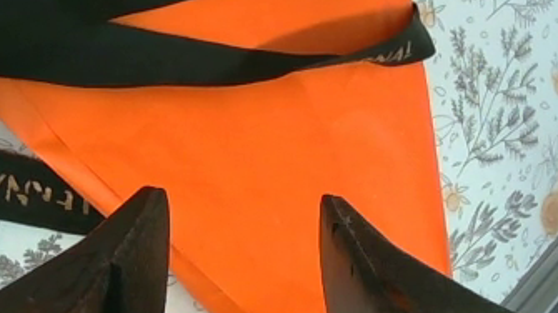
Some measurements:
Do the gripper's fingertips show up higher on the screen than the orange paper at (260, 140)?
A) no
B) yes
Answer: A
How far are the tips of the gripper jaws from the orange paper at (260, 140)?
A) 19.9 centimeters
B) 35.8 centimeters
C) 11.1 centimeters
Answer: C
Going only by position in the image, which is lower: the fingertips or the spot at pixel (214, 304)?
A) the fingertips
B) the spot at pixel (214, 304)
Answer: B
